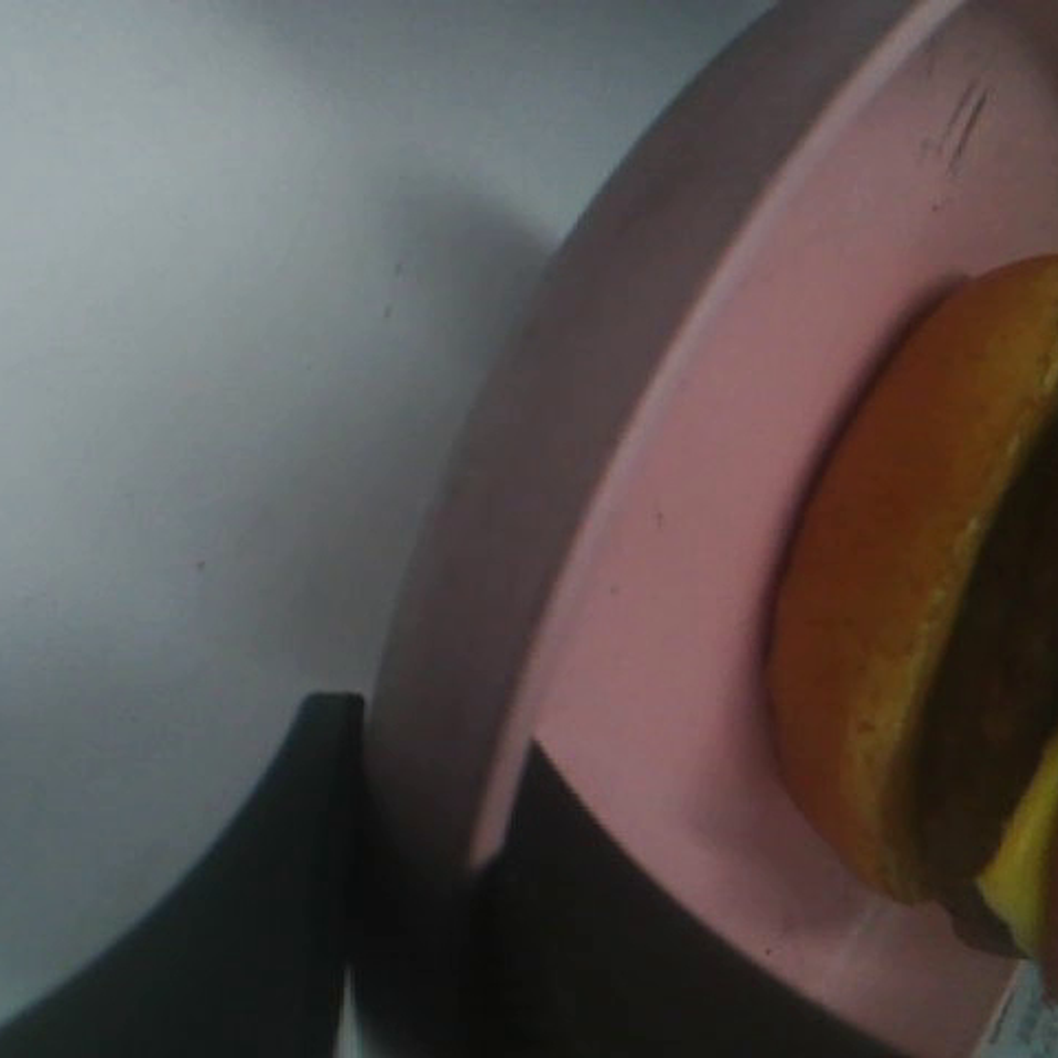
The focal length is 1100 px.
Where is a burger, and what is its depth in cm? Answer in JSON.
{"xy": [926, 598], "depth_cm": 12.9}
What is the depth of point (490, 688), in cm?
7.9
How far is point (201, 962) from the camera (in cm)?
6.9
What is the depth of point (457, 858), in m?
0.084
